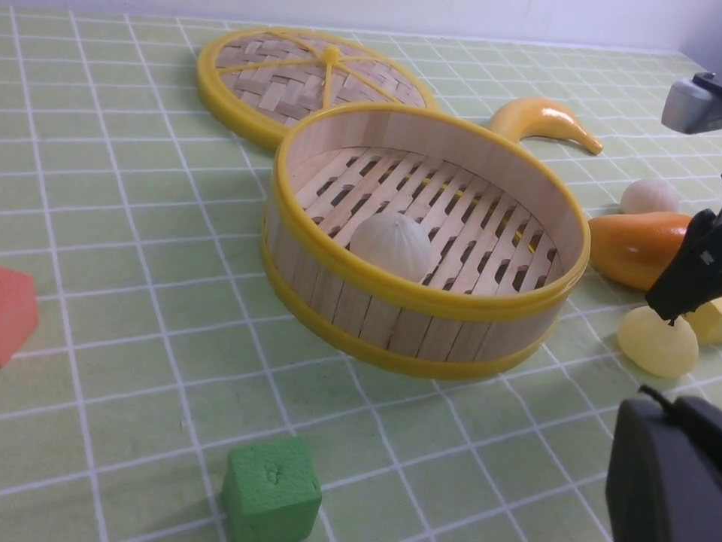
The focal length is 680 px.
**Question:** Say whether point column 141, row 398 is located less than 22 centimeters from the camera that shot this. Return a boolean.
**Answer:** False

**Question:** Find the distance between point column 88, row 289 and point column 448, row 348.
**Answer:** Roughly 208 millimeters.

